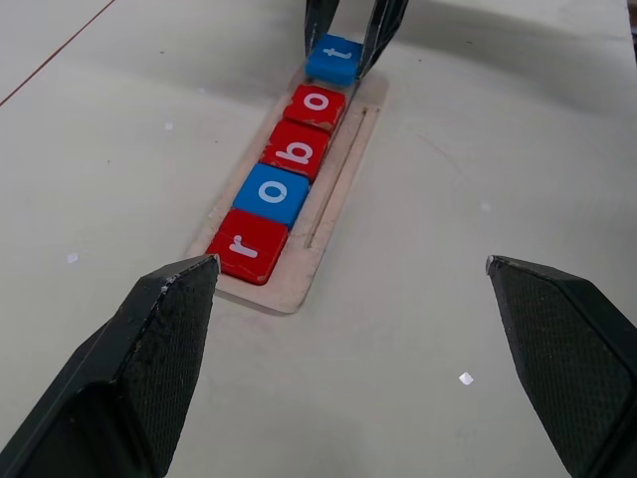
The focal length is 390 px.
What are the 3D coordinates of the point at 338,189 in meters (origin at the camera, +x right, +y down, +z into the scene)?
(0.010, -0.026, 0.202)

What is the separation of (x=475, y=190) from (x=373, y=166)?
5.5 centimetres

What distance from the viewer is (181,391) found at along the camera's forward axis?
0.248 feet

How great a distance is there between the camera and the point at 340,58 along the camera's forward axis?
23.5 centimetres

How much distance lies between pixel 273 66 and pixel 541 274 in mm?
224

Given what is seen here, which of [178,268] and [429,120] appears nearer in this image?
[178,268]

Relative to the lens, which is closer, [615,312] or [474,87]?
[615,312]

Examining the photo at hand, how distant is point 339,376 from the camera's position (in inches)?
6.10

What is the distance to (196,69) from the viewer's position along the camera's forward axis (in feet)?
0.807

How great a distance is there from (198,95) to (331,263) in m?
0.137

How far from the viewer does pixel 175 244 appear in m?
0.182

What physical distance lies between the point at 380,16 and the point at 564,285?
0.635ft

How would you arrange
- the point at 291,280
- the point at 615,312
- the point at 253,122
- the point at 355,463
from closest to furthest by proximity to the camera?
1. the point at 615,312
2. the point at 355,463
3. the point at 291,280
4. the point at 253,122

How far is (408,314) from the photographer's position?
17.0 centimetres

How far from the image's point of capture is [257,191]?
19.6 centimetres

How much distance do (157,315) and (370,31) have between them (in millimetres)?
208

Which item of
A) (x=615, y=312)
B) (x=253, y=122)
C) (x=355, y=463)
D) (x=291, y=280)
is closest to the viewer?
(x=615, y=312)

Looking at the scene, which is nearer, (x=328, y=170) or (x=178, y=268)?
(x=178, y=268)

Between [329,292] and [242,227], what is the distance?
51mm

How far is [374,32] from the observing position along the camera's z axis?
0.716 ft

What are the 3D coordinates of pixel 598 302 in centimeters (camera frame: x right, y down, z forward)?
(4.9, 1.1, 6.8)

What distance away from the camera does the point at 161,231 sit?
0.606 feet

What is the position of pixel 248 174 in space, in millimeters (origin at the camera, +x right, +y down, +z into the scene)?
(-37, -35, 207)
